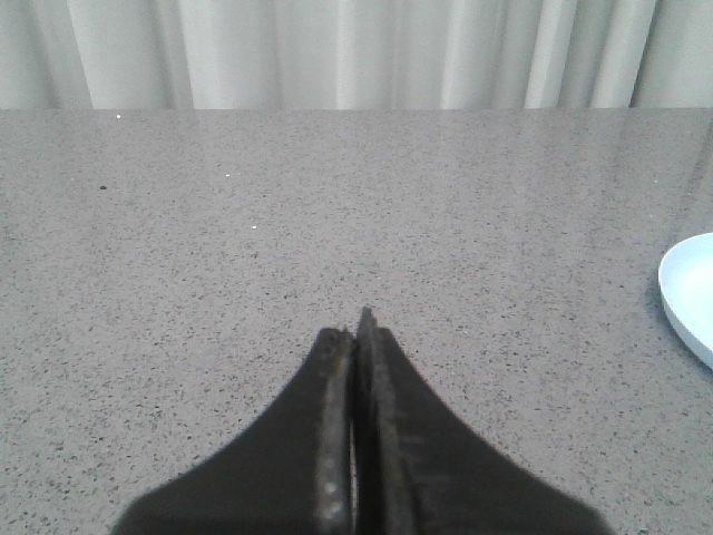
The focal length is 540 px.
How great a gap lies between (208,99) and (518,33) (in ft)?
1.266

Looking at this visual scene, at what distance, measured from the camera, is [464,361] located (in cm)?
33.0

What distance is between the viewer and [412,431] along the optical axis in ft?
0.255

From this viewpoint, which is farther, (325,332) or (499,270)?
(499,270)

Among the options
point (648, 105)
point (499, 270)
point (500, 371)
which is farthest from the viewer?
point (648, 105)

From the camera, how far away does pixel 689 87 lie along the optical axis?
699 mm

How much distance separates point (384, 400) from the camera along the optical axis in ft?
0.286

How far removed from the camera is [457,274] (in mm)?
401

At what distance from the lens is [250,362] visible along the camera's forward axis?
0.329 m

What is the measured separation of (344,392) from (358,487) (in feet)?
0.069

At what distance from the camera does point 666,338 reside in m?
0.348

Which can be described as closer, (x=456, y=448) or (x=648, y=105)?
(x=456, y=448)

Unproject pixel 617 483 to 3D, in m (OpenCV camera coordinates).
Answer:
(0.125, 0.116, 0.266)

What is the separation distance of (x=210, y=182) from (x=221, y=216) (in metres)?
0.067

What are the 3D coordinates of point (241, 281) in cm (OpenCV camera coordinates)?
(-8.4, 2.8, 39.4)

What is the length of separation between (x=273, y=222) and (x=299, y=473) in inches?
15.92

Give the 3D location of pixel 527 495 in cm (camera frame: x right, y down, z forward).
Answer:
(1.9, 2.9, 6.3)

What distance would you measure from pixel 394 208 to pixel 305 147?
0.520ft

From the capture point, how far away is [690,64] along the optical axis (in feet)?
2.245

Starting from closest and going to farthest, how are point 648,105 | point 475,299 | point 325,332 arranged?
point 325,332, point 475,299, point 648,105

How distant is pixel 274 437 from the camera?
0.245 ft

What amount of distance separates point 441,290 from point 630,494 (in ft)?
0.548
